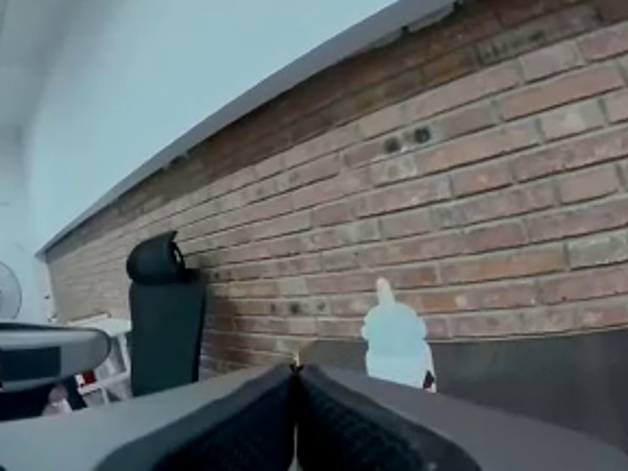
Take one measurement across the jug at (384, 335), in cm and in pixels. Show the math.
True size ≈ 7.9 cm
Opposite edges: (362, 337), (425, 332)
Apparent size = √((425 - 362)² + (337 - 332)²) = 63 px
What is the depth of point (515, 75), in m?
0.537
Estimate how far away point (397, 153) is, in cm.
70.0
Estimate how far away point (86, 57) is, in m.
1.595
